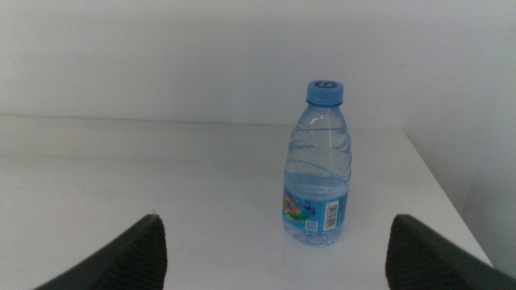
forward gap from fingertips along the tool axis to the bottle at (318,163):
21 centimeters
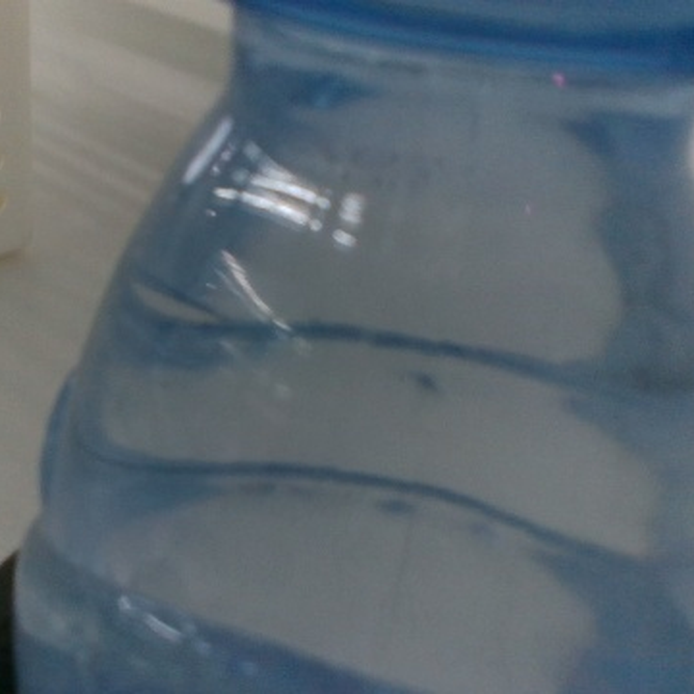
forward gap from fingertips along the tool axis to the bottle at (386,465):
16 centimeters
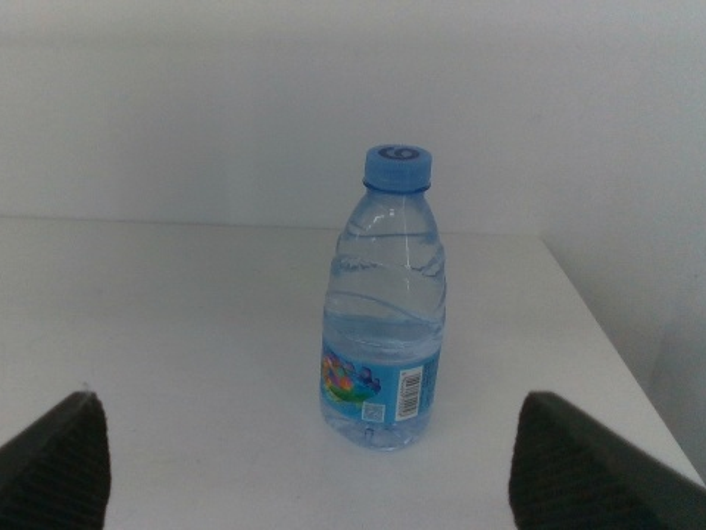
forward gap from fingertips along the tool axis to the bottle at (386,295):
21 centimeters
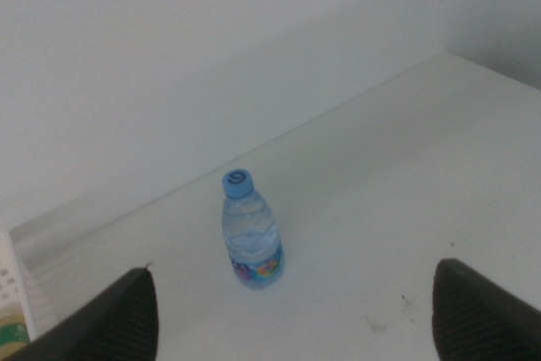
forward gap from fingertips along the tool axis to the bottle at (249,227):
34 centimeters
